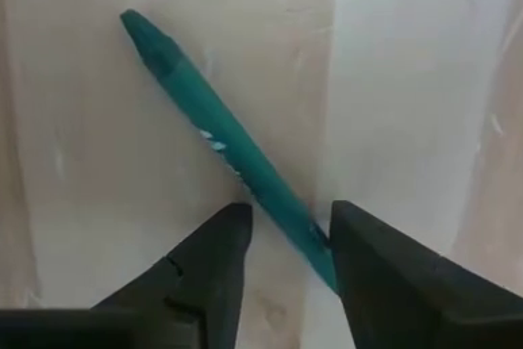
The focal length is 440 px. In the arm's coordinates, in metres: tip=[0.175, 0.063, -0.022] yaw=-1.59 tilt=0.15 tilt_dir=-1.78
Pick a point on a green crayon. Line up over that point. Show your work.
Green crayon: pixel (223, 148)
Spot straight below the gripper: (287, 219)
Error right in the image ≈ -0.015 m
Error up in the image ≈ 0.023 m
Image right, in the arm's axes = (cos(yaw), sin(yaw)) = (cos(-1.59), sin(-1.59)) = (-0.019, -1.000)
Image up, in the arm's axes = (-sin(yaw), cos(yaw)) = (1.000, -0.019)
Move = error right × image right + error up × image up = -0.015 × (-0.019, -1.000) + 0.023 × (1.000, -0.019) = (0.023, 0.015) m
Target = tip + move = (0.175, 0.063) + (0.023, 0.015) = (0.198, 0.078) m
Distance to move = √(0.023² + 0.015²) = 0.027 m
Lined up before moving (within 0.02 m)? 0.027 ≥ 0.02, so no
